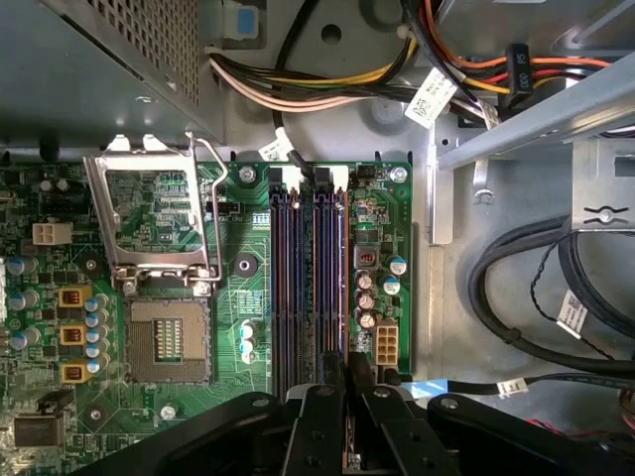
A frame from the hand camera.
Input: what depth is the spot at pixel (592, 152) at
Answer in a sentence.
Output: Measured from the camera, the spot at pixel (592, 152) is 0.145 m away.
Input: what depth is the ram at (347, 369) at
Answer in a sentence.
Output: Measured from the camera, the ram at (347, 369) is 0.149 m away.
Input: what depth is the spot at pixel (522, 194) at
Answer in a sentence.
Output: Measured from the camera, the spot at pixel (522, 194) is 0.202 m away.
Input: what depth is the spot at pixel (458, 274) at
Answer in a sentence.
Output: Measured from the camera, the spot at pixel (458, 274) is 0.205 m away.
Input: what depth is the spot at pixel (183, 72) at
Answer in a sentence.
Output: Measured from the camera, the spot at pixel (183, 72) is 0.138 m away.
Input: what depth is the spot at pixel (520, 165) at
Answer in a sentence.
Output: Measured from the camera, the spot at pixel (520, 165) is 0.201 m away.
